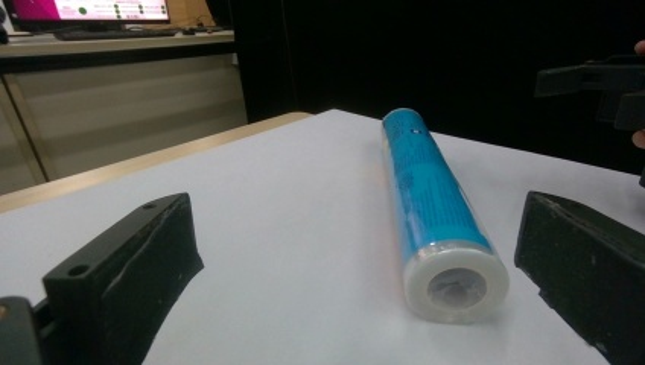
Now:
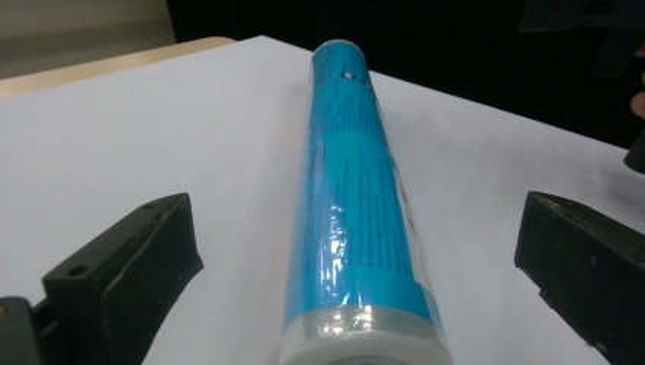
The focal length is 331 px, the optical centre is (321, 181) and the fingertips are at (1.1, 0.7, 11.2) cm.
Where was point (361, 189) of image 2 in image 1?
[440, 192]
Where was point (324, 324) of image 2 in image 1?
[427, 253]
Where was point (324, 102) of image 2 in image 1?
[403, 149]
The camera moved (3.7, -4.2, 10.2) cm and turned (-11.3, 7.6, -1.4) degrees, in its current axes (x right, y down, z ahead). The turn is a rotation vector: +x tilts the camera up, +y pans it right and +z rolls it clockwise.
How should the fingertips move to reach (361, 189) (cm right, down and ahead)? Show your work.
Match in image 1: (440, 192)
Lens distortion: small
Corrected for the turn = (440, 192) rotated by (11.3, -7.6, 1.4) degrees = (394, 129)
Disparity in y = 129 - 189 = -60 px
Pixels from centre = 129 - 181 = -52 px
Depth = (focal length * move down - pixels from centre * move ahead) / disparity = (331 * (-4.2) - (-52) * 10.2) / (-60) = (-1390.2 - (-530.4)) / (-60) = -859.8 / (-60) = 14.3 cm
Right of the camera = (x - centre x) * depth / focal length = (361 - 321) * 14.3 / 331 = 1.7 cm
Down from the camera = (y - centre y) * depth / focal length = (189 - 181) * 14.3 / 331 = 0.3 cm
From the fingertips = (right, down, depth) - fingertips = (1.7, 0.3, 14.3) - (1.1, 0.7, 11.2) = (0.6, -0.4, 3.1) cm
Between the fingers? no
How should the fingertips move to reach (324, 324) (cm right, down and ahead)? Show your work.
Match in image 1: (427, 253)
Lens distortion: small
Corrected for the turn = (427, 253) rotated by (11.3, -7.6, 1.4) degrees = (377, 187)
Disparity in y = 187 - 324 = -137 px
Pixels from centre = 187 - 181 = 6 px
Depth = (focal length * move down - pixels from centre * move ahead) / disparity = (331 * (-4.2) - 6 * 10.2) / (-137) = (-1390.2 - 61.2) / (-137) = -1451.4 / (-137) = 10.6 cm
Right of the camera = (x - centre x) * depth / focal length = (324 - 321) * 10.6 / 331 = 0.1 cm
Down from the camera = (y - centre y) * depth / focal length = (324 - 181) * 10.6 / 331 = 4.6 cm
From the fingertips = (right, down, depth) - fingertips = (0.1, 4.6, 10.6) - (1.1, 0.7, 11.2) = (-1.0, 3.9, -0.6) cm
Between the fingers? no
